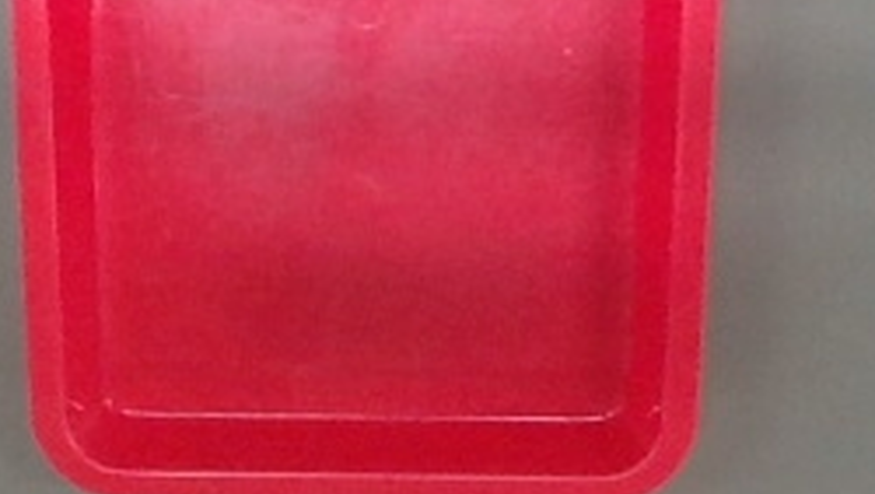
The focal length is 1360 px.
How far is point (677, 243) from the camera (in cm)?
51.8
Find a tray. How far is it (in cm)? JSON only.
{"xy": [369, 61], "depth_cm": 53.6}
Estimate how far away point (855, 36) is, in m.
0.530
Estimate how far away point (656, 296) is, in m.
0.531
